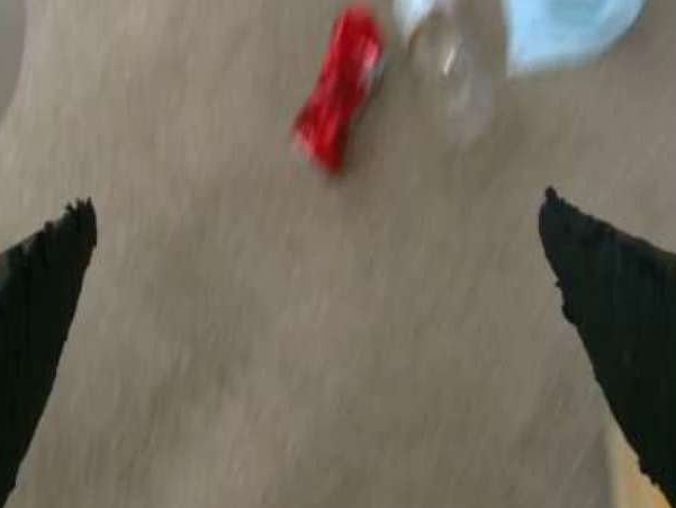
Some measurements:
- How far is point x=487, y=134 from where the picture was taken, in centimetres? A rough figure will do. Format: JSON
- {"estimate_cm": 49}
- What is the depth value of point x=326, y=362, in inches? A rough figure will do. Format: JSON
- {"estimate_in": 18}
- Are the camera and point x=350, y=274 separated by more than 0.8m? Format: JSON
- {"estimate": false}
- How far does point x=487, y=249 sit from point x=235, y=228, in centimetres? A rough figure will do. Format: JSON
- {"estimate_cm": 23}
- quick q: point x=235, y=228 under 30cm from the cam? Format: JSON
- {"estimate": false}
